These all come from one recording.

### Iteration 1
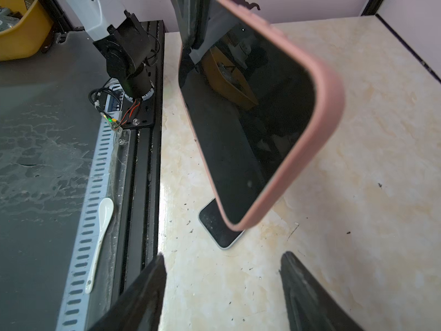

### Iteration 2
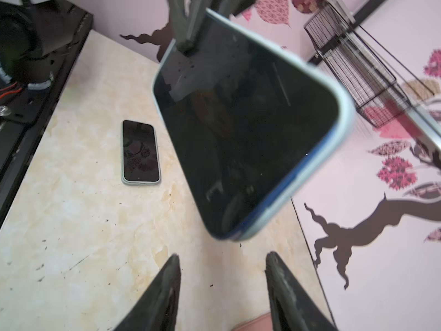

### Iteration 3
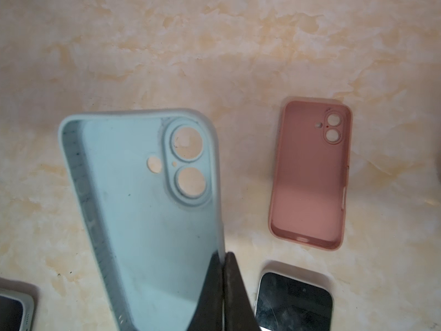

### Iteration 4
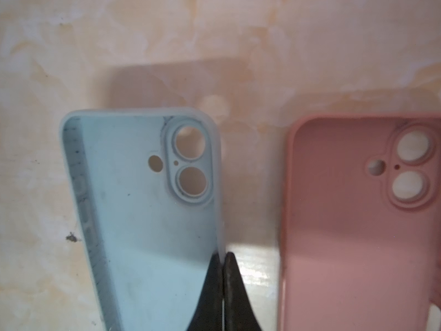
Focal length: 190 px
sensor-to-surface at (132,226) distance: 10 centimeters
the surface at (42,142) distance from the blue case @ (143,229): 8 centimeters
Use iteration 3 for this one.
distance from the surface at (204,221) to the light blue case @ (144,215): 3 centimeters
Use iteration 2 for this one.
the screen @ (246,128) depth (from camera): 8 centimeters
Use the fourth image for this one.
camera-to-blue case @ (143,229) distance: 10 centimeters
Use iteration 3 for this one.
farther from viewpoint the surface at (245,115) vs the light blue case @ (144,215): The surface at (245,115)
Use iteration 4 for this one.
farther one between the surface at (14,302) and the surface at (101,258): The surface at (14,302)
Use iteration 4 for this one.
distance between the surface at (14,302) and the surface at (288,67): 24 centimeters
